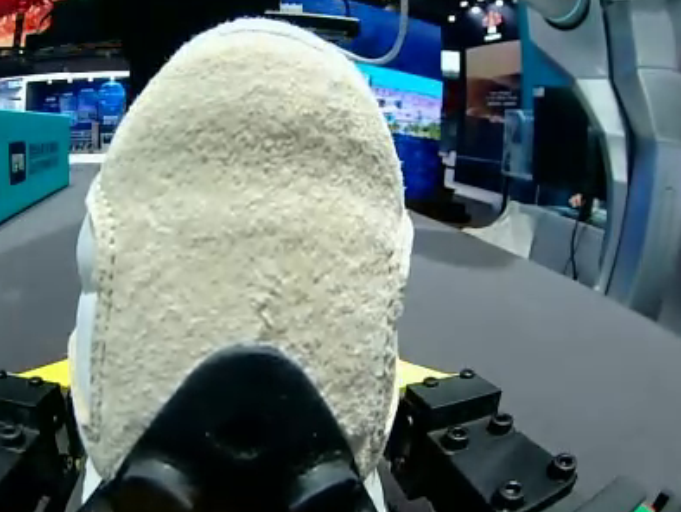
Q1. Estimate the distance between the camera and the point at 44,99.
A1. The point at 44,99 is at a depth of 345.6 cm.

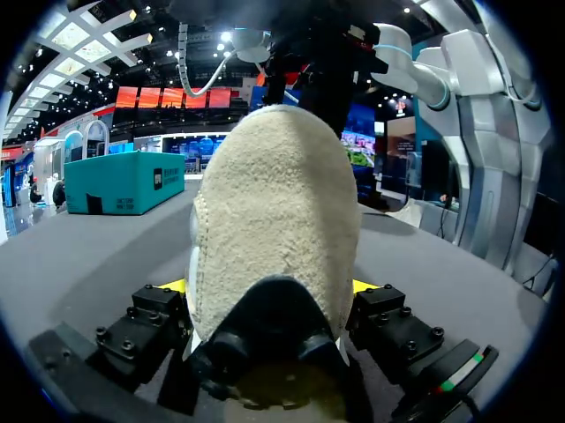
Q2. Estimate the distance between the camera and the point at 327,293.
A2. The point at 327,293 is at a depth of 6.2 cm.

